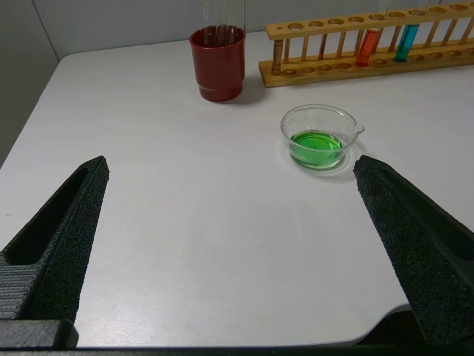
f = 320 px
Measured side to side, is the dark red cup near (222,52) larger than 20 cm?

nope

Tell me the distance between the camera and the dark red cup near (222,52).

around 43.2 cm

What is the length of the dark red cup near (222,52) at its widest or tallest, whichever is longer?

around 11.2 cm

